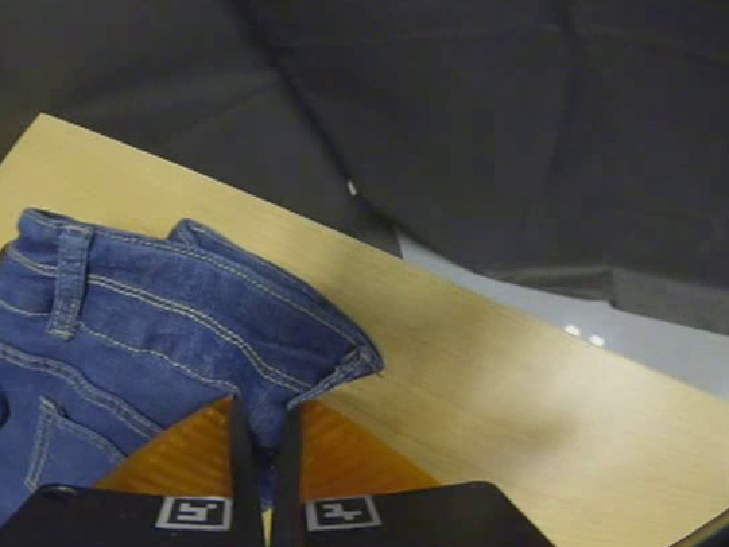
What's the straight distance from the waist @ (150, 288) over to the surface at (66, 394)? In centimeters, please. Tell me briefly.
~6.4 cm
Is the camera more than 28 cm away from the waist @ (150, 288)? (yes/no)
No.
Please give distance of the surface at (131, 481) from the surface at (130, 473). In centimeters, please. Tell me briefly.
Somewhere around 0.4 cm.
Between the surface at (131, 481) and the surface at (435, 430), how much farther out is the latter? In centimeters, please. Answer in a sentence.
The surface at (435, 430) is farther by 6.3 cm.
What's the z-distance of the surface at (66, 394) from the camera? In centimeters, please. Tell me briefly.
Somewhere near 13.6 cm.
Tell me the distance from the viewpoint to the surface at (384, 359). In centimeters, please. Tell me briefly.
14.8 cm.
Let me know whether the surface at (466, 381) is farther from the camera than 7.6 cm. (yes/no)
Yes.
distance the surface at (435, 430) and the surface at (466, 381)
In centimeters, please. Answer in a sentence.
My estimate is 2.2 cm.
